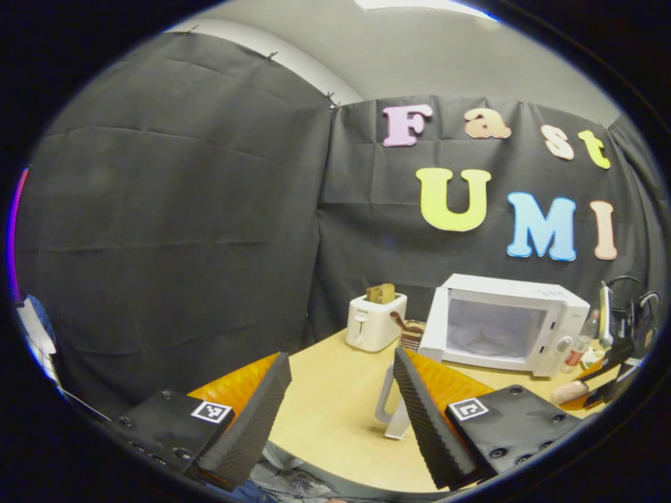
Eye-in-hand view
Judging by eye, the white toaster @ (374, 321) is 63.5 cm from the camera.
The distance between the lens and the microwave @ (500, 329) is 50.2 cm.
The range from the camera to the spot at pixel (519, 221) is 73.1 cm.
In this image, the depth of the spot at pixel (498, 167) is roughly 79.1 cm.
The 3D distance between the microwave @ (500, 329) and the spot at pixel (334, 310) comes to 84.4 cm.
The spot at pixel (334, 310) sits 116.6 cm from the camera.
